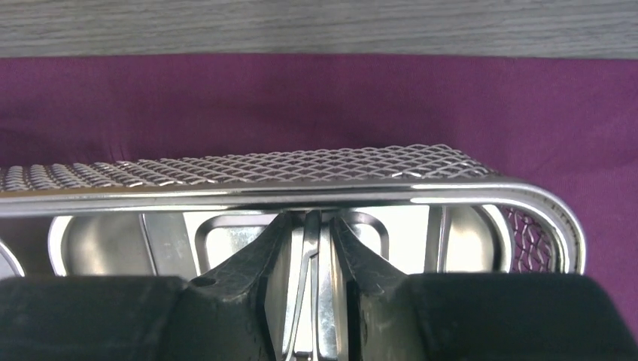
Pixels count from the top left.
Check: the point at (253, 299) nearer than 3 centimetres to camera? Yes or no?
No.
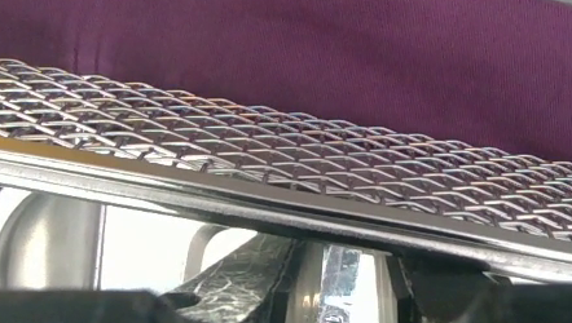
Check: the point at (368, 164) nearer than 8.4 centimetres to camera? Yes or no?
No.
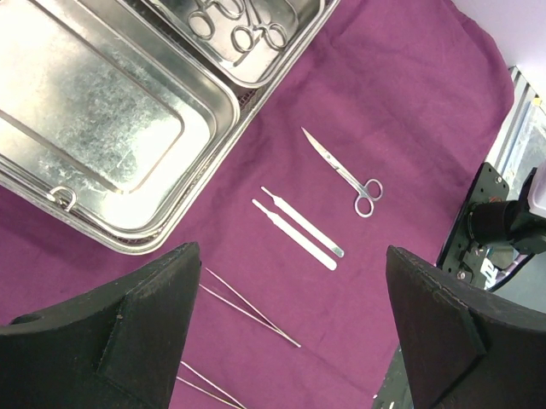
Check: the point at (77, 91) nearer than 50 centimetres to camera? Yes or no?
Yes.
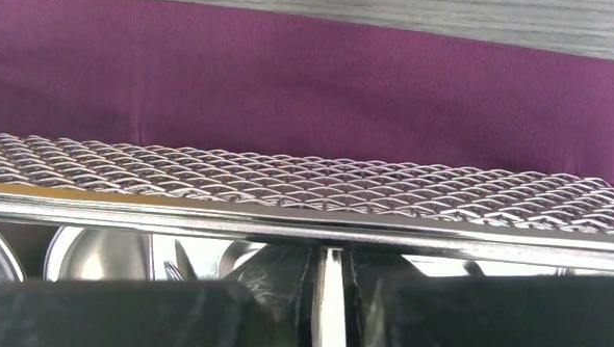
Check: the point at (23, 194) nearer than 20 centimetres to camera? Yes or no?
Yes.
